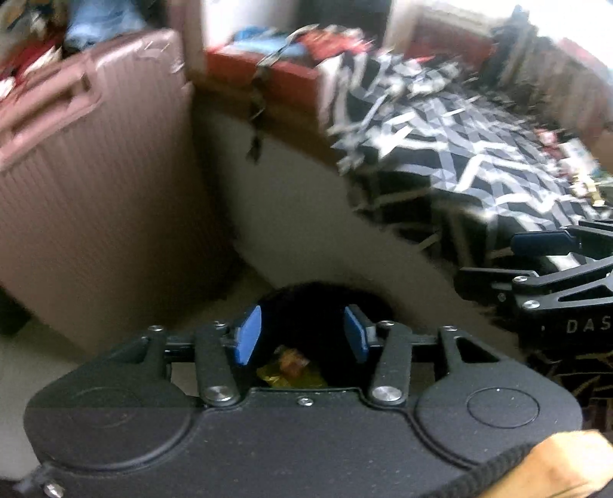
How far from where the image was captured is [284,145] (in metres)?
0.42

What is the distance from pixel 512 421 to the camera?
41 millimetres

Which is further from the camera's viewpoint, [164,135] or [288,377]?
[288,377]

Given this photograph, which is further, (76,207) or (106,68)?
(76,207)

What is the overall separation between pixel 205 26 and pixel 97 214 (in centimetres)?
37.7

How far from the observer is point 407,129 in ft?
1.10

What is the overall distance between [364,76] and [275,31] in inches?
11.92

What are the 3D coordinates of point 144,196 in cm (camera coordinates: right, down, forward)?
(-29.0, -8.2, 45.5)

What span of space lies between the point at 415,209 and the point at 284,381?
1.335 feet

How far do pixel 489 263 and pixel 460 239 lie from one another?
0.04 metres

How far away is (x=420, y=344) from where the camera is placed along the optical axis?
0.275 ft

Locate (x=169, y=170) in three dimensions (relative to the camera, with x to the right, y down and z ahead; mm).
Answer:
(-248, -130, 471)

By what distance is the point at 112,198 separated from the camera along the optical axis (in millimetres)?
402

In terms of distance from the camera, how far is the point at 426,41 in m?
0.58

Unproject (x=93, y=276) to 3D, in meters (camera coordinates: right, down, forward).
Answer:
(-0.411, 0.067, 0.444)

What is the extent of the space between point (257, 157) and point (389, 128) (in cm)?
22.5

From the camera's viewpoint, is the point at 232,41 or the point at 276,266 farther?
the point at 276,266

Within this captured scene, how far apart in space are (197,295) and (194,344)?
29.47 inches

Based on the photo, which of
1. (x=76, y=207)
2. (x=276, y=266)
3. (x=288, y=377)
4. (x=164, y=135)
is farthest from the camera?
(x=276, y=266)

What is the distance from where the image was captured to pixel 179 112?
0.41 m

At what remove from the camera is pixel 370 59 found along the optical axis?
1.009 feet

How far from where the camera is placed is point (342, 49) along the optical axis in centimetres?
32.6

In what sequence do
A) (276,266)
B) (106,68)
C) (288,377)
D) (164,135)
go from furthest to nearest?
(276,266) → (288,377) → (164,135) → (106,68)
